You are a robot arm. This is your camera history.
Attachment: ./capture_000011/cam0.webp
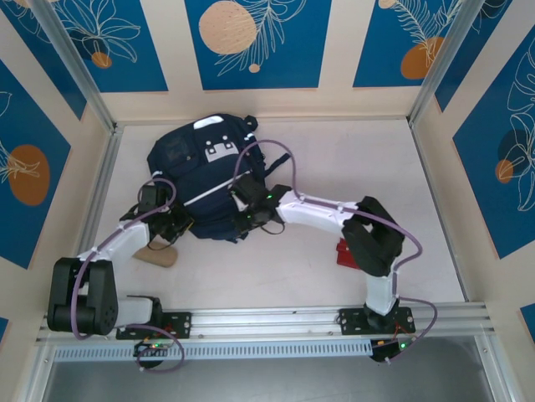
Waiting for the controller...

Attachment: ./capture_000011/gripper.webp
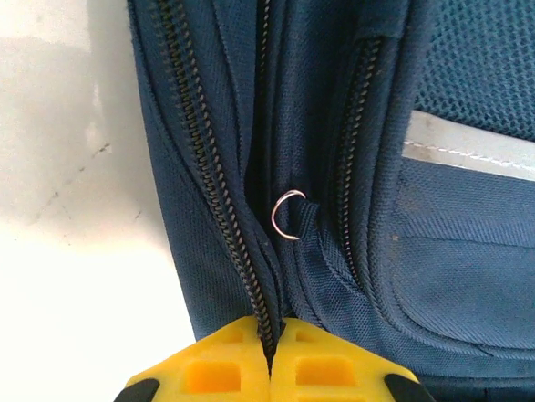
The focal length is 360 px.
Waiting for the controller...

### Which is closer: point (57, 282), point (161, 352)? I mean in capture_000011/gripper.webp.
Point (57, 282)

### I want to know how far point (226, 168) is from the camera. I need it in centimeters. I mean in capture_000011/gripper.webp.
About 8.1 cm

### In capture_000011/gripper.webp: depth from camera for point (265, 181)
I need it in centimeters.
About 9.9 cm

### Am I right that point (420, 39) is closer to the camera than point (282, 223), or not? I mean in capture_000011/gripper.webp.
Yes

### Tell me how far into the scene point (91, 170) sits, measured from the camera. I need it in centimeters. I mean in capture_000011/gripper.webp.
About 9.7 cm

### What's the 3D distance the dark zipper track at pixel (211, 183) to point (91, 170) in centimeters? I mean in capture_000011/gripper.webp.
About 3.9 cm

